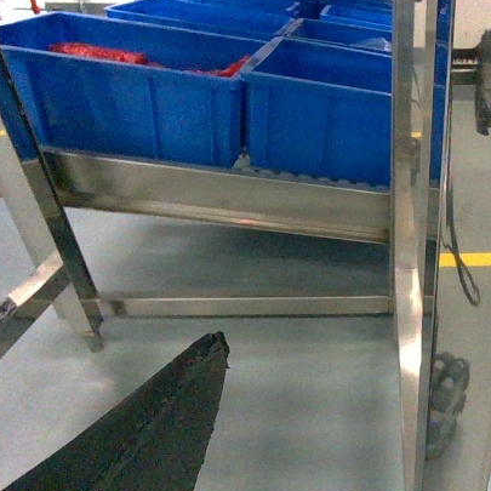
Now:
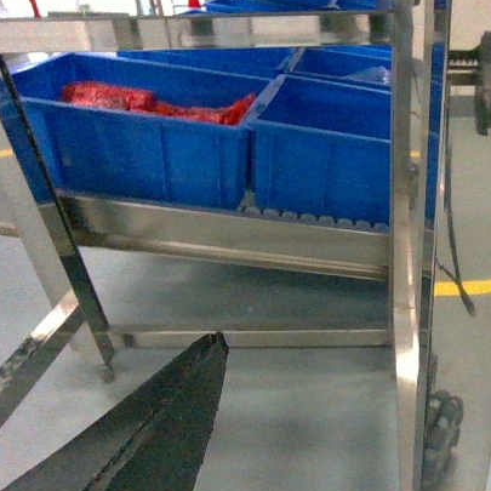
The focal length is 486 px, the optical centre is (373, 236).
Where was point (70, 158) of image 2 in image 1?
[55, 111]
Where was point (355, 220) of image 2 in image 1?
[355, 181]
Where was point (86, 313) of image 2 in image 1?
[73, 278]
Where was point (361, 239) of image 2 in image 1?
[361, 199]
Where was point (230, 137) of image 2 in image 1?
[223, 89]
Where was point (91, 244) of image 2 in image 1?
[78, 205]
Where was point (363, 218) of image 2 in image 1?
[362, 179]
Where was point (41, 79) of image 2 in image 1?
[24, 34]
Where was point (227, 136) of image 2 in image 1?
[219, 87]
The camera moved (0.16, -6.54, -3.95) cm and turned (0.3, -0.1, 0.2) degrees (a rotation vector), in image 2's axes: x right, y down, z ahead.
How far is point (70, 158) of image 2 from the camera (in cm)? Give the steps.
Match in image 1: (55, 111)
Lens distortion: small
Without the rotation = (55, 111) rotated by (-0.3, 0.1, -0.2) degrees = (56, 115)
Disparity in y = 115 − 158 = -43 px
Pixels from centre = 115 − 236 = -121 px
Depth = (focal length × move down − pixels from centre × move ahead) ÷ disparity = (486 × (-6.54) − (-121) × (-3.95)) ÷ (-43) = (-3178.44 − 477.95) ÷ (-43) = -3656.39 ÷ (-43) = 85.0 cm
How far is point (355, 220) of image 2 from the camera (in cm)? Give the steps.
Match in image 1: (355, 181)
Lens distortion: small
Without the rotation = (355, 181) rotated by (-0.3, 0.1, -0.2) degrees = (356, 184)
Disparity in y = 184 − 220 = -36 px
Pixels from centre = 184 − 236 = -52 px
Depth = (focal length × move down − pixels from centre × move ahead) ÷ disparity = (486 × (-6.54) − (-52) × (-3.95)) ÷ (-36) = (-3178.44 − 205.4) ÷ (-36) = -3383.84 ÷ (-36) = 94.0 cm
